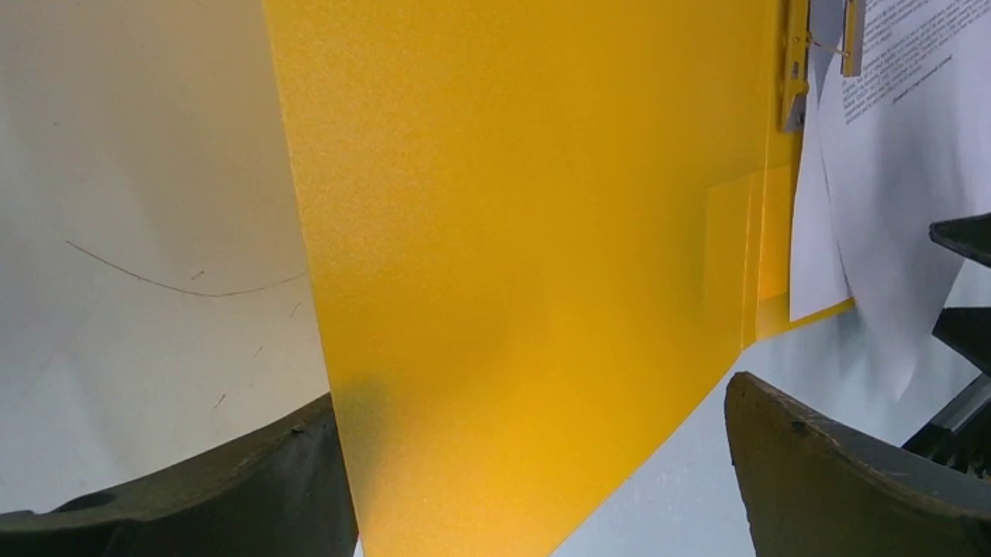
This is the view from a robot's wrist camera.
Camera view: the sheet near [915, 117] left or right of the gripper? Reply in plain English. right
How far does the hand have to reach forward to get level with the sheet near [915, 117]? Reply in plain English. 0.248 metres ahead.
